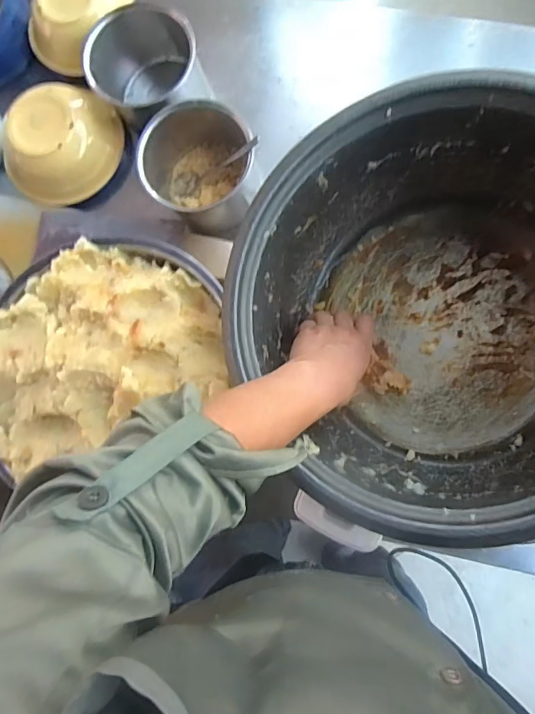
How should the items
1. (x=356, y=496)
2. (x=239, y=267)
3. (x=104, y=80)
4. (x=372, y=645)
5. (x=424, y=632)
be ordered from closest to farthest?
(x=372, y=645)
(x=424, y=632)
(x=356, y=496)
(x=239, y=267)
(x=104, y=80)

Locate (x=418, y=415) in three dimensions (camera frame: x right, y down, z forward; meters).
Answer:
(0.185, 0.070, 0.554)

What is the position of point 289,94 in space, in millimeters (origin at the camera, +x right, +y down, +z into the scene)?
(42, -423, 772)

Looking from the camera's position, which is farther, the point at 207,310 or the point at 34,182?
the point at 34,182

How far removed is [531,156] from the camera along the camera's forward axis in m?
0.481

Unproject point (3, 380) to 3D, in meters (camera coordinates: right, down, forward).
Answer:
(-0.302, 0.027, 0.596)

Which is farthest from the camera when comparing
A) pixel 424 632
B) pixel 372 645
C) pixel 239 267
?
pixel 239 267

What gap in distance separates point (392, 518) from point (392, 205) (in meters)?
0.379

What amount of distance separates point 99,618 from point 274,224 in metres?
0.389

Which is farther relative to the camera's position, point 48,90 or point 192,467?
point 48,90

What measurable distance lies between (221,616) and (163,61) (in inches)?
31.12

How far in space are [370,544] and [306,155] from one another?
1.321ft

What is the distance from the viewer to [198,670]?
8.86 inches

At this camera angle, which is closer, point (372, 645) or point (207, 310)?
point (372, 645)

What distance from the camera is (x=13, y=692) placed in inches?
7.36

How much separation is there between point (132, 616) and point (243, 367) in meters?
0.275

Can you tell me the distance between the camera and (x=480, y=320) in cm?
53.2

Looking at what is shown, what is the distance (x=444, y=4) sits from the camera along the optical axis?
1682 millimetres

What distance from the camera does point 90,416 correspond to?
1.901 ft

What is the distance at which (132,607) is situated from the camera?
237mm

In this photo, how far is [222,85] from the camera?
77.6cm

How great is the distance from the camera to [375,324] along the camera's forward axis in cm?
57.6

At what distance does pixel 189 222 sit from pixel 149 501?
20.90 inches
